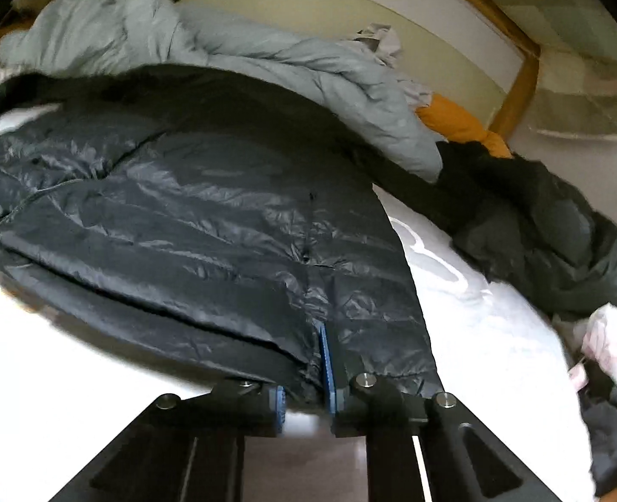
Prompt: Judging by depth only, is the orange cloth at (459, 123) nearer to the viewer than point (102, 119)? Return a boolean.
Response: False

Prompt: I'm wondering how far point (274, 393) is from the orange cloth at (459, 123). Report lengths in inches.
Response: 39.0 inches

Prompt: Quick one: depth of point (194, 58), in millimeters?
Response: 420 millimeters

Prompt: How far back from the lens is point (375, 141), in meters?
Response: 0.610 meters

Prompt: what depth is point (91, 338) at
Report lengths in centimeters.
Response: 8.4 centimeters

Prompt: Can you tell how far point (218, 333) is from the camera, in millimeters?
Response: 95 millimeters

